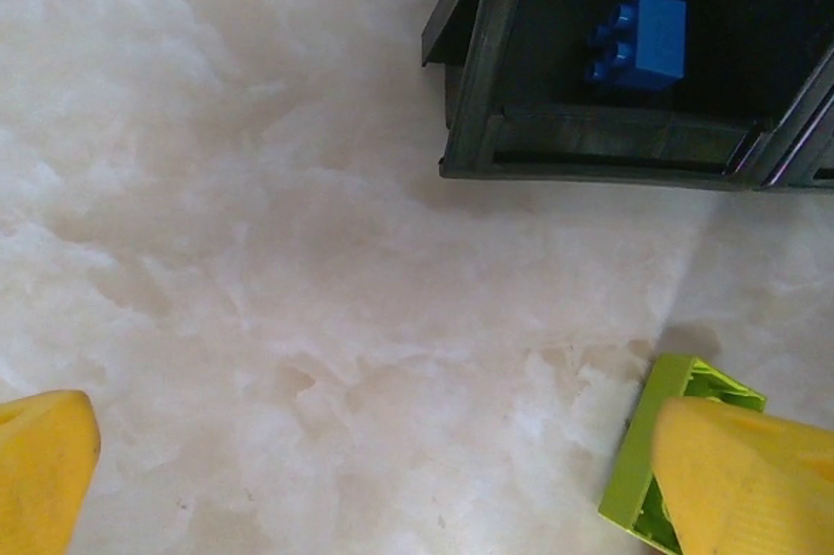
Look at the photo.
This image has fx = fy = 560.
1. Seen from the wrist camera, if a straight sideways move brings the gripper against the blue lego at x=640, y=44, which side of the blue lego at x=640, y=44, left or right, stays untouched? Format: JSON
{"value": "right"}
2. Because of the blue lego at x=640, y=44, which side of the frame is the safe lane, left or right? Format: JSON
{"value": "left"}
